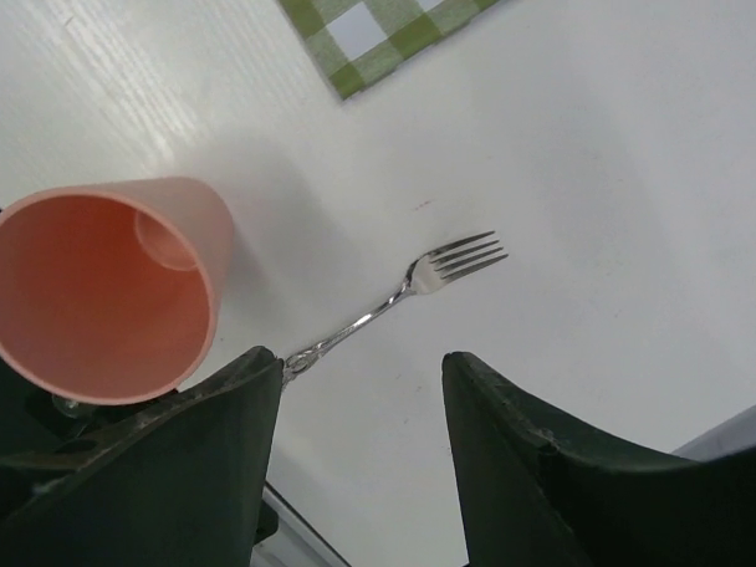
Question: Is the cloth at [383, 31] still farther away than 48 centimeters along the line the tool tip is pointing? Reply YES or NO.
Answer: NO.

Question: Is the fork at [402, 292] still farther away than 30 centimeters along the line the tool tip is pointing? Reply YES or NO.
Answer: NO.

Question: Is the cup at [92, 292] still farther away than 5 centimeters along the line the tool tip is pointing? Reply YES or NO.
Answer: YES.

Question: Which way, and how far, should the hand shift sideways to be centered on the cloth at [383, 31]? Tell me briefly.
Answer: I'd say 1.0 centimeters right.

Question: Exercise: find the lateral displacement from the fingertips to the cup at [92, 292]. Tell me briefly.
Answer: Roughly 13.0 centimeters left for the cup at [92, 292].

